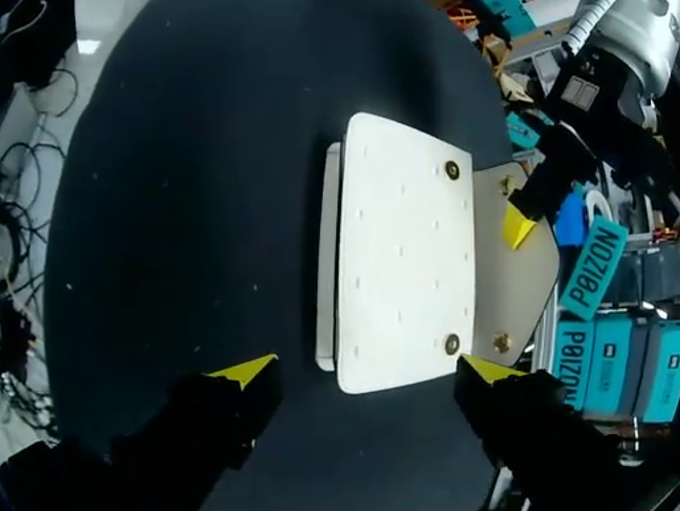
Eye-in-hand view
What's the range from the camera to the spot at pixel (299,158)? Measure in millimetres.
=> Approximately 224mm.
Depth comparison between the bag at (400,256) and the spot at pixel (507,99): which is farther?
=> The spot at pixel (507,99).
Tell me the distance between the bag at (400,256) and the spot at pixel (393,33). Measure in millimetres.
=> Approximately 352mm.
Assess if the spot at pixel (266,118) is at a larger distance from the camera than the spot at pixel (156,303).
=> Yes.
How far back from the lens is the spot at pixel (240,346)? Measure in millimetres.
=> Approximately 187mm.
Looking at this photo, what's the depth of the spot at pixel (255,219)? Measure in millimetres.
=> Approximately 201mm.
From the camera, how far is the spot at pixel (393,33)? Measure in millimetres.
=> Approximately 313mm.
